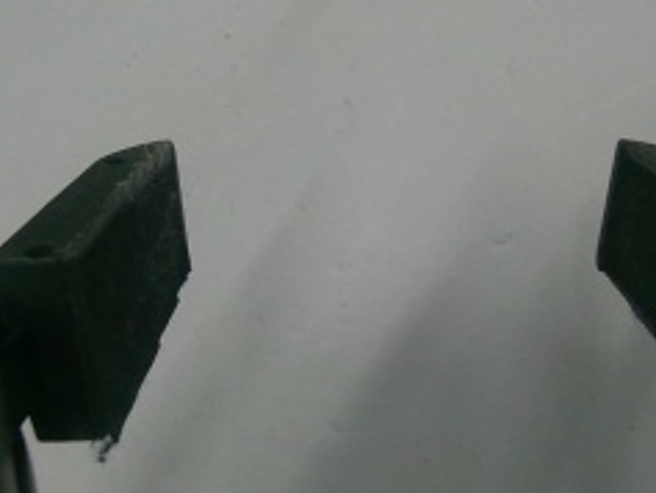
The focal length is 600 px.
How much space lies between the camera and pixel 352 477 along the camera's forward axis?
11.9 cm

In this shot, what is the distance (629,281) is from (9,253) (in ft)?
0.30

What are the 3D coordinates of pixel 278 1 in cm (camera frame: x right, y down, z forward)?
(-1.6, -8.1, 19.7)

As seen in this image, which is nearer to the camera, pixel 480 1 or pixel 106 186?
pixel 106 186

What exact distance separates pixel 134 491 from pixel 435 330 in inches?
2.97

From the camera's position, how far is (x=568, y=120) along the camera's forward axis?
5.30 inches

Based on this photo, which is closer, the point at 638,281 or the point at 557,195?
the point at 638,281

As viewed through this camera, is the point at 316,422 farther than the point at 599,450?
Yes

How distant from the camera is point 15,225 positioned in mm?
197

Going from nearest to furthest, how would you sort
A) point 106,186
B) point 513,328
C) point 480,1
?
point 106,186, point 513,328, point 480,1

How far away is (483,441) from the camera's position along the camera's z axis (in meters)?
0.11

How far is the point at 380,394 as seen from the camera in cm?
12.4

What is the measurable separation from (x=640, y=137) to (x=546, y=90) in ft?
0.08

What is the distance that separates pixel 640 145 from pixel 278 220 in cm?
8.8

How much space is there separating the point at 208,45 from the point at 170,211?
0.11 metres

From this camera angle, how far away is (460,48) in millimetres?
157

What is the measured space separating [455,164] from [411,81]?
0.03m

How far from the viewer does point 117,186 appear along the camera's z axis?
91 millimetres

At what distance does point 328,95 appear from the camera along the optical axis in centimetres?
16.8

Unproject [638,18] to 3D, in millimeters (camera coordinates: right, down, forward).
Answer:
(76, -56, 139)

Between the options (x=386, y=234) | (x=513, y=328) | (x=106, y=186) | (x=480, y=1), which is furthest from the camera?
(x=480, y=1)

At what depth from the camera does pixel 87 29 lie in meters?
0.24

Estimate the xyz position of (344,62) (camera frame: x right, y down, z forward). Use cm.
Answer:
(0.5, -5.3, 17.1)
